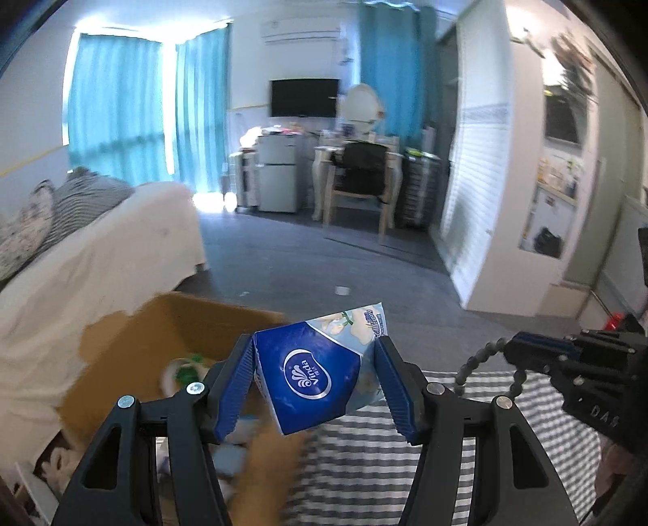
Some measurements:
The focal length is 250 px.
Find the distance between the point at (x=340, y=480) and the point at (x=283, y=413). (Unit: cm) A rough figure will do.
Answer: Estimated: 22cm.
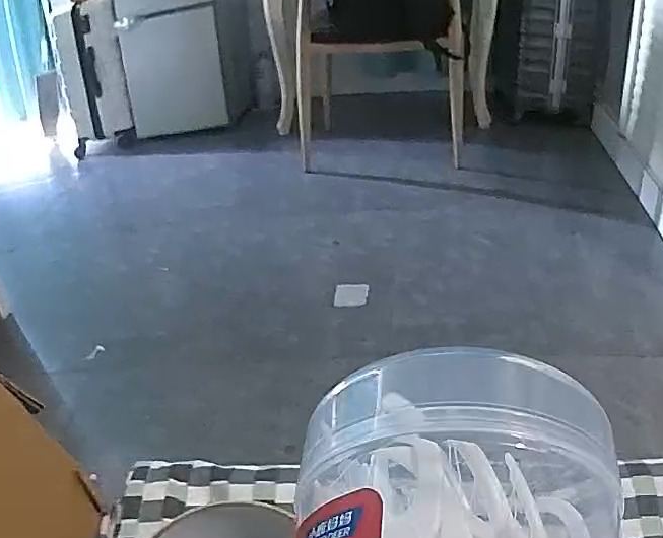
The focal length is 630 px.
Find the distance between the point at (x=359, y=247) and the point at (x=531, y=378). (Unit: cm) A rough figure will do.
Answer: Estimated: 137cm.
